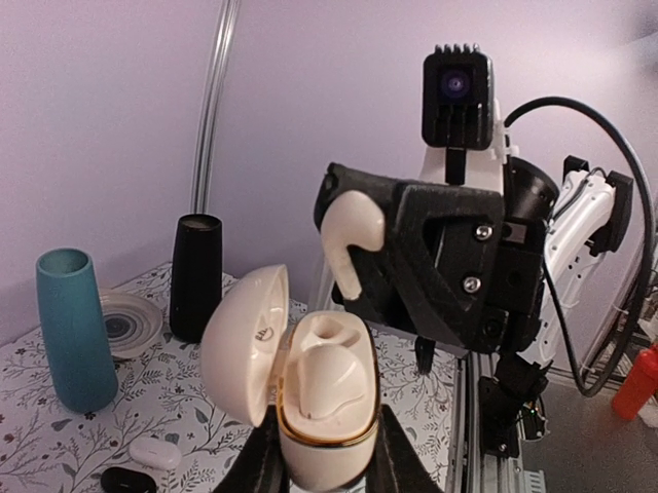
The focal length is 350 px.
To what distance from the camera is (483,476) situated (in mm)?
396

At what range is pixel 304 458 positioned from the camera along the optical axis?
62 millimetres

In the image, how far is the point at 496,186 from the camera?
169 mm

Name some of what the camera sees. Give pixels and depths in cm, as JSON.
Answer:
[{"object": "ringed plate", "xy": [129, 321], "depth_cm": 55.5}, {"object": "charging case", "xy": [309, 385], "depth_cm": 6.5}, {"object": "black cylinder", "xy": [193, 278], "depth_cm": 52.6}, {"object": "teal vase", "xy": [75, 329], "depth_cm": 32.2}, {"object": "white oval case", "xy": [155, 452], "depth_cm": 33.0}]

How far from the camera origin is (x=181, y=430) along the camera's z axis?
0.395 metres

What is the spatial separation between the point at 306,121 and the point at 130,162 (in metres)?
0.378

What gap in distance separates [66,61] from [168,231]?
0.469 m

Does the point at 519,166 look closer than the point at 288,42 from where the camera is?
Yes

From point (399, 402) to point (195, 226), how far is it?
1.419 feet

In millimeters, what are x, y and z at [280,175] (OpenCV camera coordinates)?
(-102, -150, 775)

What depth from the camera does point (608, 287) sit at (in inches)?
23.11

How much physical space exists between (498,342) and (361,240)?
0.286ft

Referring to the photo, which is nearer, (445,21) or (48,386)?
(48,386)

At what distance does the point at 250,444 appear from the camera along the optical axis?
0.232 feet

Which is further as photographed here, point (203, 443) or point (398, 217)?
point (203, 443)

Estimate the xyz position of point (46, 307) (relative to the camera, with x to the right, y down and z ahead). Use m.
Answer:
(-0.311, 0.073, 0.302)

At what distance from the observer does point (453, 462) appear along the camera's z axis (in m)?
0.421

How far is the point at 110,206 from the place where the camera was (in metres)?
0.594
